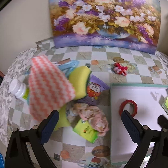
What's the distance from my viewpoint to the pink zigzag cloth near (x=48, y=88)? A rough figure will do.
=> In camera coordinates, the pink zigzag cloth near (x=48, y=88) has a depth of 149 millimetres.
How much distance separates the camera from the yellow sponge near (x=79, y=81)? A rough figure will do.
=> Measured from the camera, the yellow sponge near (x=79, y=81) is 207 millimetres away.
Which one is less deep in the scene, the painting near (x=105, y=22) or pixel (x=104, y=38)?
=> Between pixel (x=104, y=38) and the painting near (x=105, y=22), the nearer to the camera turns out to be the painting near (x=105, y=22).
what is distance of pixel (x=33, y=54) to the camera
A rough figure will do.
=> The estimated depth of pixel (x=33, y=54) from the camera is 433 millimetres.
